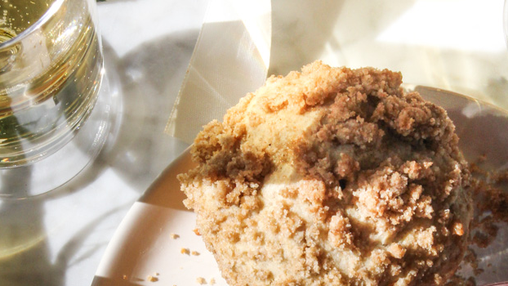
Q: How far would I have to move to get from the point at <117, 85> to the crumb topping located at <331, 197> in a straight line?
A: About 0.101 meters.
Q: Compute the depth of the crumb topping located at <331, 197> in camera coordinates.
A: About 0.354 meters.
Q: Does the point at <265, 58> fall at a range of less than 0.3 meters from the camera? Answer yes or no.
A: No.
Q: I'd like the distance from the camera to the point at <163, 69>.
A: About 0.427 meters.
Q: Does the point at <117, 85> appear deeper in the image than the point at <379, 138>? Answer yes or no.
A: Yes.
